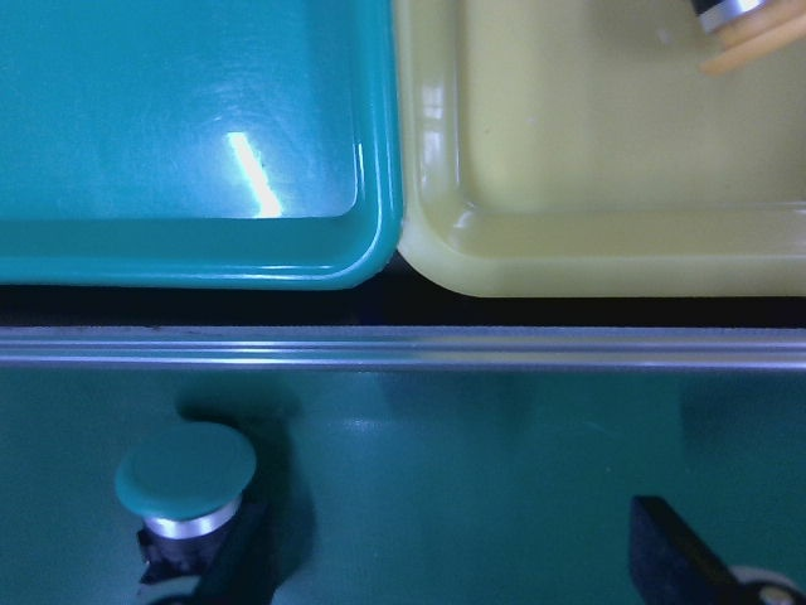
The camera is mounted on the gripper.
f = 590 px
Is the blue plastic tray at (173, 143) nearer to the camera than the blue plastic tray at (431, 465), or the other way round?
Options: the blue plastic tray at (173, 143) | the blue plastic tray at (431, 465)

the blue plastic tray at (431, 465)

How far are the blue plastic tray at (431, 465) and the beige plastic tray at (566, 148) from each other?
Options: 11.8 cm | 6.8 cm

11.8 cm

